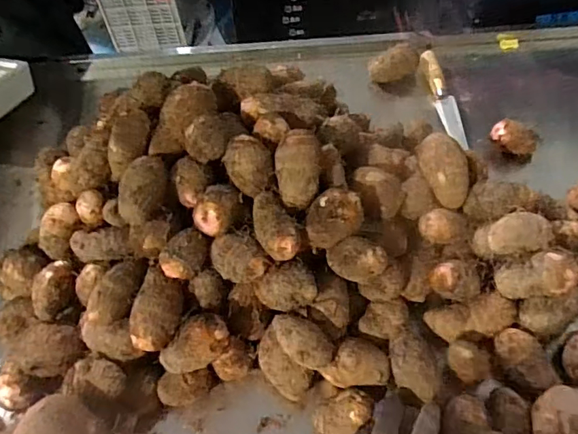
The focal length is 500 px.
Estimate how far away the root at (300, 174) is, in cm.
49.5
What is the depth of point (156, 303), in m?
0.450
